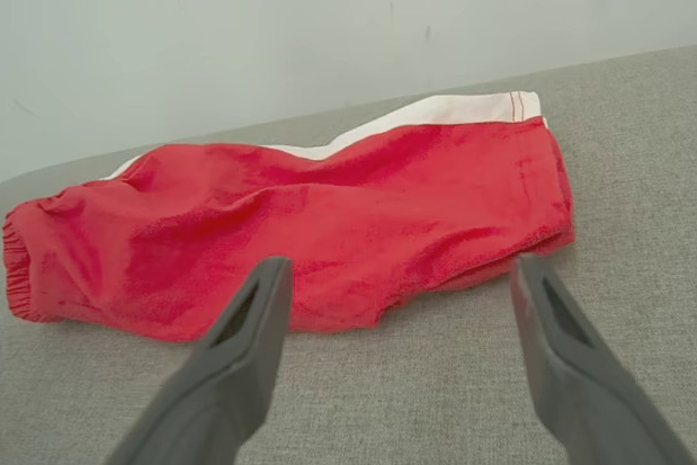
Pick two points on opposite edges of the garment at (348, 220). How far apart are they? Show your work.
Physical size ≈ 28.3 cm
Endpoints: (7, 282), (567, 181)
Size in pixels = √((567 − 7)² + (282 − 181)²) = 569 px
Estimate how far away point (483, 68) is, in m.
0.60
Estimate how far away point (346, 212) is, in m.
0.25
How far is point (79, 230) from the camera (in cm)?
27.6
